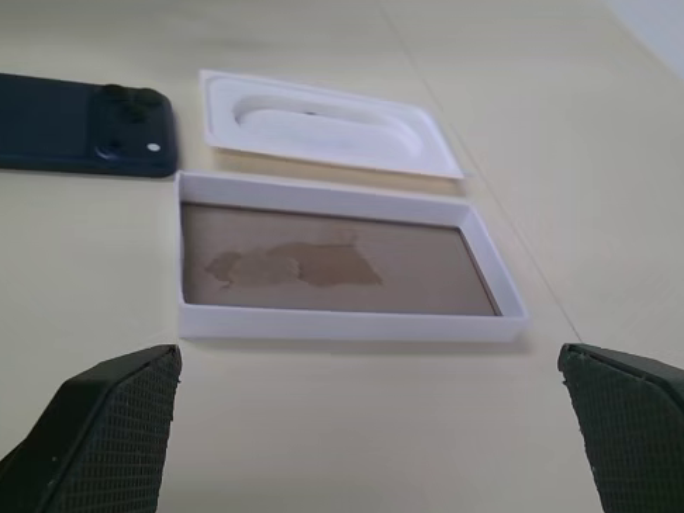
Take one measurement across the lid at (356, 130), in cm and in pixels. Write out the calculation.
Real size ≈ 16.1 cm
Opposite edges: (206, 107), (447, 144)
Size in pixels = √((447 - 206)² + (144 - 107)²) = 244 px
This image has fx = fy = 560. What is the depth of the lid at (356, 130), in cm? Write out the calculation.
Distance from the camera = focal length × real size / size in pixels = 560 × 16.1 / 244 = 37.0 cm
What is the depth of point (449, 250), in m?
0.31
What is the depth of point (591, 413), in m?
0.09
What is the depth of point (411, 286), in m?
0.28
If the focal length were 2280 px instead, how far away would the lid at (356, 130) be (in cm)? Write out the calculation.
Distance from the camera = focal length × real size / size in pixels = 2280 × 16.1 / 244 = 150.4 cm
